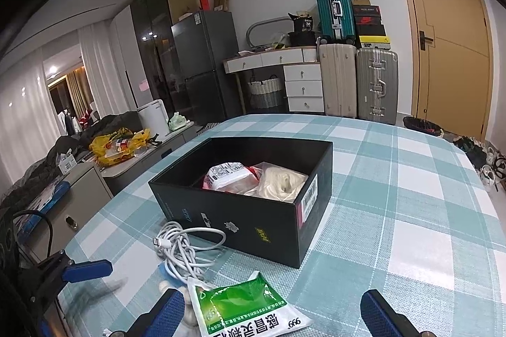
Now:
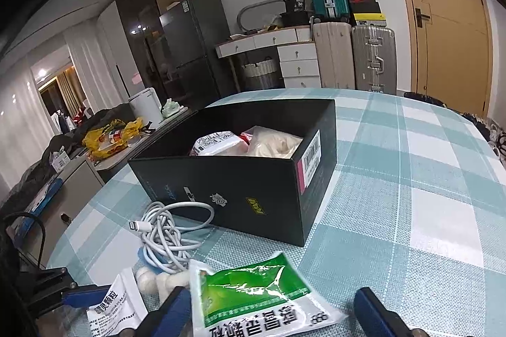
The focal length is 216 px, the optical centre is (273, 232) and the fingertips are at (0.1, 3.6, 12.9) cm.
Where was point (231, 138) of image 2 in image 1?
[241, 171]
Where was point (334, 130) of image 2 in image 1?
[331, 166]
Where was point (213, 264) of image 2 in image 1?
[223, 279]
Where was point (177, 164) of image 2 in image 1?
[196, 194]
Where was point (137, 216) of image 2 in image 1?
[151, 231]
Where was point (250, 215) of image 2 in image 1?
[256, 241]
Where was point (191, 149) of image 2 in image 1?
[205, 175]
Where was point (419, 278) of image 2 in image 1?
[393, 298]
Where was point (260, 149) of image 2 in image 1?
[268, 189]
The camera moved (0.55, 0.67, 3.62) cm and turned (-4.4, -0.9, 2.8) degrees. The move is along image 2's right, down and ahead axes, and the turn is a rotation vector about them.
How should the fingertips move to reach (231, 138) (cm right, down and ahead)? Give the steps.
Same point in image 1: (241, 171)
Lens distortion: too large to triangulate
Depth by eye ~ 19.8 cm
Right of the camera ~ -4.2 cm
Down from the camera ~ -9.3 cm
Offset = (right, down, depth) - fingertips = (-4.2, -9.3, 19.8) - (0.1, 3.6, 12.9) = (-4.3, -12.9, 6.9) cm
Between the fingers? no
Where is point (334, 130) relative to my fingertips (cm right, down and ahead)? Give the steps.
Same point in image 1: (331, 166)
Lens distortion: too large to triangulate
Depth by eye ~ 18.4 cm
Right of the camera ~ 5.9 cm
Down from the camera ~ -9.8 cm
Offset = (right, down, depth) - fingertips = (5.9, -9.8, 18.4) - (0.1, 3.6, 12.9) = (5.8, -13.4, 5.5) cm
Between the fingers? no
